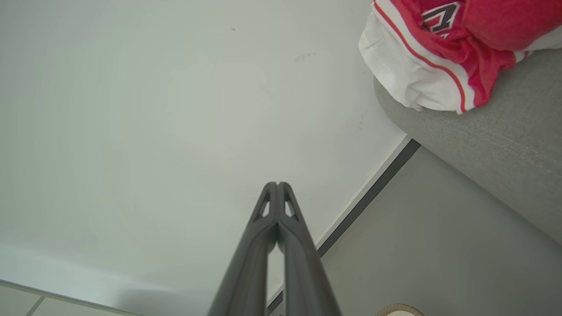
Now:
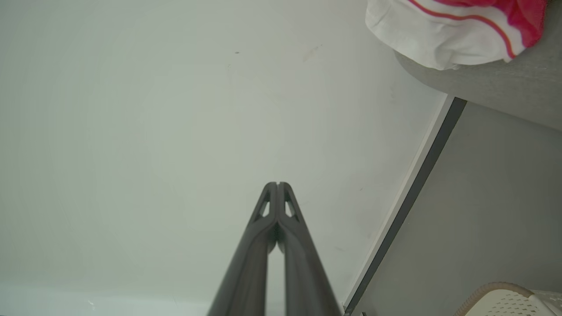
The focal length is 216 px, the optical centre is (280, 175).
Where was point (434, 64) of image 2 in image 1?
[402, 100]
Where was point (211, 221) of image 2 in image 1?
[153, 191]
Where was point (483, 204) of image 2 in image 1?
[407, 237]
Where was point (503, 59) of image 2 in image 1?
[456, 111]
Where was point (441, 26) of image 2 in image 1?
[417, 67]
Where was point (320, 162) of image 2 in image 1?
[282, 162]
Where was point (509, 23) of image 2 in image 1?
[469, 82]
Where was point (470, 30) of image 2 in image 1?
[438, 79]
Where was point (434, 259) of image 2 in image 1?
[356, 276]
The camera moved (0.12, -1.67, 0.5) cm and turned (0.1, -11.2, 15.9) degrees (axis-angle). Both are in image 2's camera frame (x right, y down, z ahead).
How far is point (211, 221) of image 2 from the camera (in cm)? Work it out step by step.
Match in image 1: (153, 191)
Lens distortion: small
With the camera's turn undone = (153, 191) rotated by (-0.1, 11.2, -15.9) degrees = (212, 216)
Disparity in y = 216 - 221 = -5 px, too small to triangulate
Depth ≈ 71.5 cm
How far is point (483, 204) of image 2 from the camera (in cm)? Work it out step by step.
Match in image 1: (407, 237)
Lens distortion: too large to triangulate
Depth ≈ 48.2 cm
